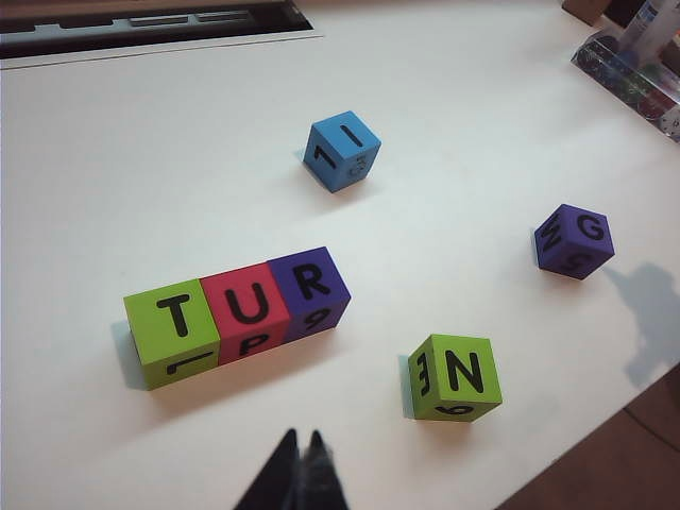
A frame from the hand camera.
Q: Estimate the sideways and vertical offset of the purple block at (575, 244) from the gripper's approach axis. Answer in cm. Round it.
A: 23 cm right / 14 cm down
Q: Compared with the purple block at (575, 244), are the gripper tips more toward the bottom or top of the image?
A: bottom
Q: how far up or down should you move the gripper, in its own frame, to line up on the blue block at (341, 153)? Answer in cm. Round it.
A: 6 cm down
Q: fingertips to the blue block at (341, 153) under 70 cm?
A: yes
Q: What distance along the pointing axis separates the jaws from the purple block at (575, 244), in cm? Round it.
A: 35 cm
